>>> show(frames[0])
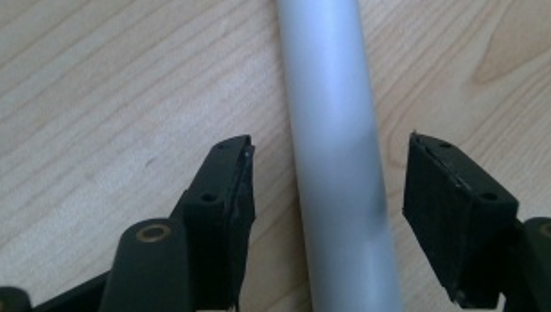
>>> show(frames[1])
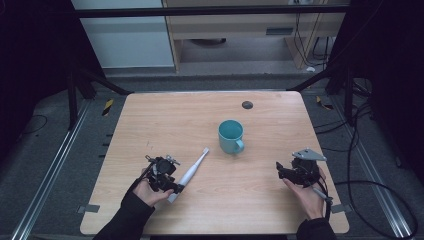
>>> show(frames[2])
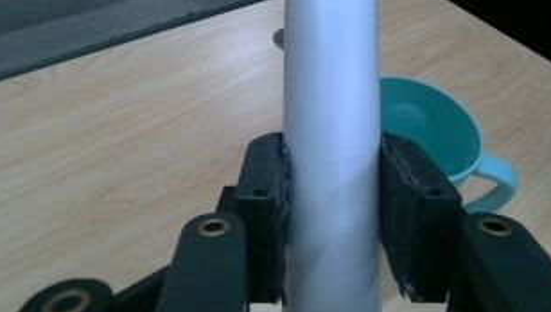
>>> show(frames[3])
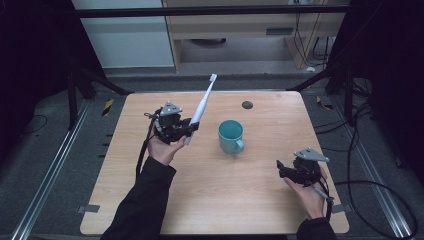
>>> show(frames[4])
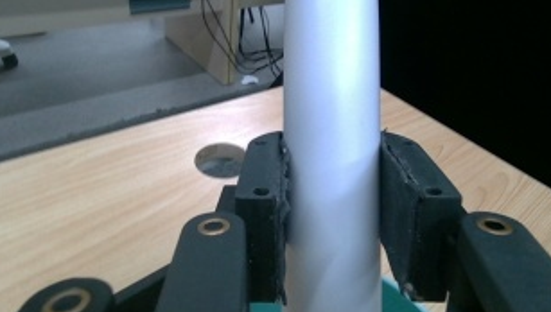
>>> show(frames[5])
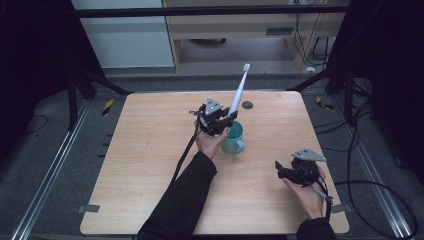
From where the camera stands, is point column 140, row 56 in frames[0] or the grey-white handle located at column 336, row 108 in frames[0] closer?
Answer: The grey-white handle located at column 336, row 108 in frames[0].
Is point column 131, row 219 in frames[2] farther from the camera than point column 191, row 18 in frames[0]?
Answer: Yes.
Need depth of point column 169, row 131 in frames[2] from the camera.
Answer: Roughly 34.1 cm.
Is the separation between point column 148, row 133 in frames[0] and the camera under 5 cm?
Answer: No.
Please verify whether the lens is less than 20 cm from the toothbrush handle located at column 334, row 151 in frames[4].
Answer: Yes.
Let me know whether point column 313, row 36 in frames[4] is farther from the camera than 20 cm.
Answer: No.
